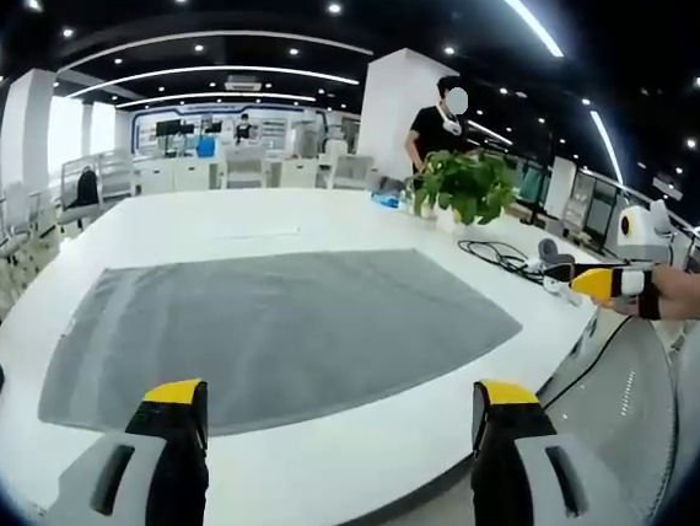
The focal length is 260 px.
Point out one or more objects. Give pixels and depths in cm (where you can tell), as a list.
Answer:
- black cable [496,258]
- white table [337,467]: 16.7 cm
- grey towel [275,331]: 31.1 cm
- potted green plant [464,187]: 73.5 cm
- person [441,122]: 157.1 cm

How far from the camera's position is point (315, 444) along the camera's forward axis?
0.607 feet

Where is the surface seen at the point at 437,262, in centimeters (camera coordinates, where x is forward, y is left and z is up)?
(59.6, -20.9, 0.2)

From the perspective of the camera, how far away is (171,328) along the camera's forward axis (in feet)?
0.890

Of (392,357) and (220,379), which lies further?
(392,357)

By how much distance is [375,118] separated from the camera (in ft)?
11.349

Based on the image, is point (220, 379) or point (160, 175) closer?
point (220, 379)

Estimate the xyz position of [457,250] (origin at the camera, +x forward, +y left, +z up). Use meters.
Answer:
(0.697, -0.305, 0.037)

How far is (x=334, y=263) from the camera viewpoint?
1.666 feet

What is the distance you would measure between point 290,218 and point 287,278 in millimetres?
357

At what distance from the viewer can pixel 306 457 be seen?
0.561 feet

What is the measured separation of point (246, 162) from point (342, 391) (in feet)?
9.144

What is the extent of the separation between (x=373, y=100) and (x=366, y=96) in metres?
0.285

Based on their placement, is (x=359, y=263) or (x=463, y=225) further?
(x=463, y=225)

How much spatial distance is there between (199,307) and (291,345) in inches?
5.92

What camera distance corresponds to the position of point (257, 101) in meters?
5.145

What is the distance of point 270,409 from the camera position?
0.209m

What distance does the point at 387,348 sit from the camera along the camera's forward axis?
313 millimetres
